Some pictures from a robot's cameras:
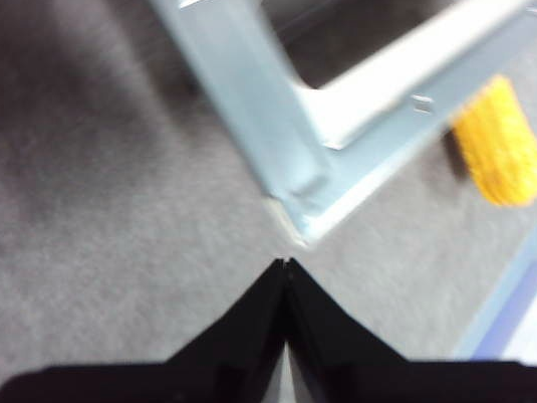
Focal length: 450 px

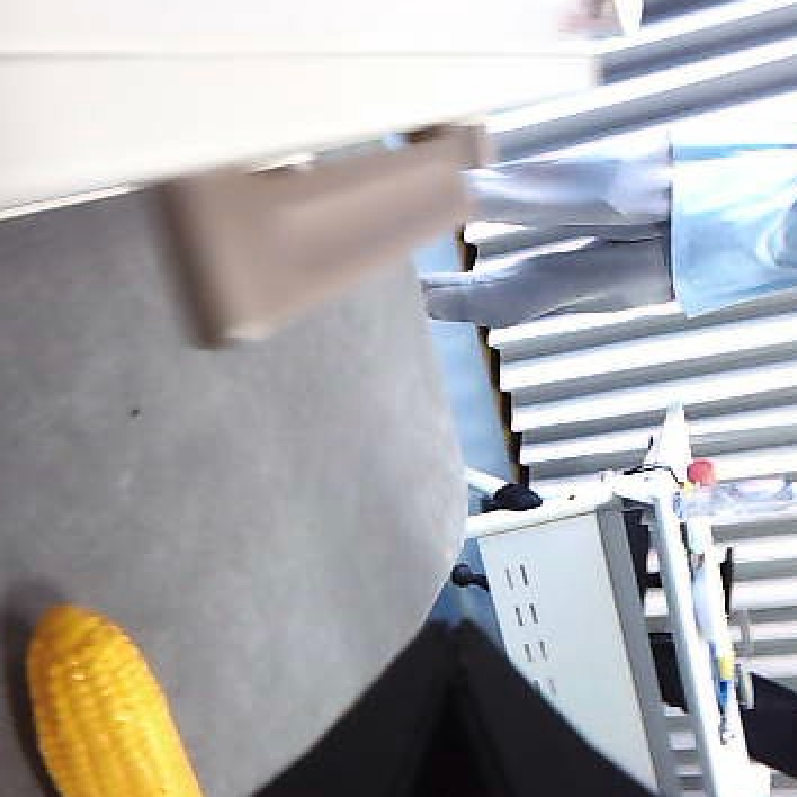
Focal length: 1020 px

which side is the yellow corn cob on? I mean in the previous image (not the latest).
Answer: Right.
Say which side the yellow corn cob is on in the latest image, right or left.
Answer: Left.
